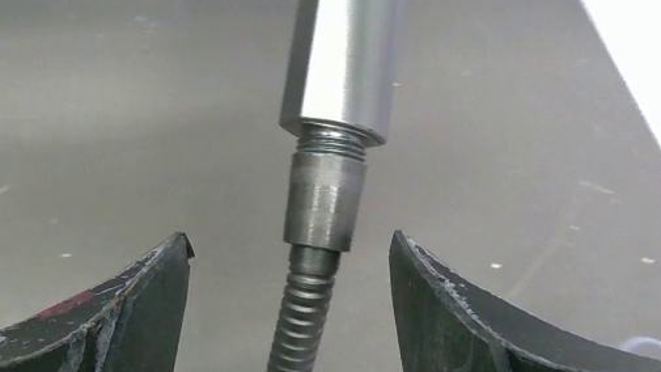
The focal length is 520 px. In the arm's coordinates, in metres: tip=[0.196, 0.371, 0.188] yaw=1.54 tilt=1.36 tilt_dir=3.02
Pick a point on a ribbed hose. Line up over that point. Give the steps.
Ribbed hose: at (313, 267)
Where the gripper would land: (290, 246)
Gap right in the picture ≈ 0.002 m
Gap up in the picture ≈ -0.008 m
Picture right, in the arm's axes = (cos(yaw), sin(yaw)) = (cos(1.54), sin(1.54)) = (0.031, 1.000)
Picture up, in the arm's axes = (-sin(yaw), cos(yaw)) = (-1.000, 0.031)
Move = gap right · picture right + gap up · picture up = 0.002 · (0.031, 1.000) + (-0.008) · (-1.000, 0.031) = (0.008, 0.002) m
Target = tip + move = (0.196, 0.371) + (0.008, 0.002) = (0.204, 0.373) m
Length of the move = √(0.008² + 0.002²) = 0.008 m
Lined up already (within 0.02 m)? 0.008 < 0.02, so yes
